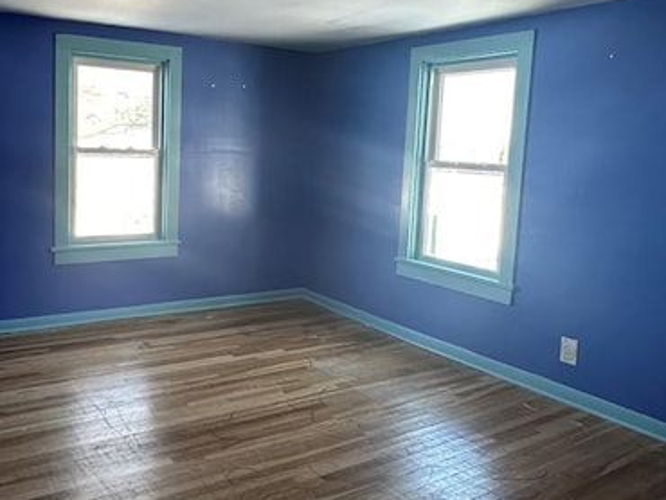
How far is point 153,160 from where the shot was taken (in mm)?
4497

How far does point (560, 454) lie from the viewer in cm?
306

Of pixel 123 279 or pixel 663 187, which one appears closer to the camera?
pixel 663 187

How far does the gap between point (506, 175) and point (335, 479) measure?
2206 millimetres

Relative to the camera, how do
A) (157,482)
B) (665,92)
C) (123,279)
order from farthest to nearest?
(123,279) > (665,92) > (157,482)

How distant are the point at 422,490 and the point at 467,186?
222 cm

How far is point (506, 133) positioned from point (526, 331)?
1.24 metres

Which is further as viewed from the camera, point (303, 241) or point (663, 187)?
point (303, 241)

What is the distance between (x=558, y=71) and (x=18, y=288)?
382 centimetres

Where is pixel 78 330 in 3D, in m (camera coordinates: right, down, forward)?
(-1.89, 0.59, 4.17)

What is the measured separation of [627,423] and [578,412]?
8.9 inches

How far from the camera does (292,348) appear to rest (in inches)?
166

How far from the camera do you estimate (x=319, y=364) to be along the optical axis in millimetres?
3958

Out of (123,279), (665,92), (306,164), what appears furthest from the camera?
(306,164)

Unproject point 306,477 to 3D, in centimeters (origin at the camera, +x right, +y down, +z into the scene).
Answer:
(-13, 97, 260)

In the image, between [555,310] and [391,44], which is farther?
[391,44]

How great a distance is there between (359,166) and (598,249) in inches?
78.0

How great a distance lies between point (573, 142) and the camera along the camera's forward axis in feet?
11.6

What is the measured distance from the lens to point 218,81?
15.4 feet

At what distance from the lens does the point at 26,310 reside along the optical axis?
4.04m

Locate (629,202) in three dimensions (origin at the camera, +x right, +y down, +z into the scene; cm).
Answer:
(153, -27, 336)

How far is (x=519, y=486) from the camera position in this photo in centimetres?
273

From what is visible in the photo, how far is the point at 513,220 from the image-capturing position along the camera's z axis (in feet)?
12.7
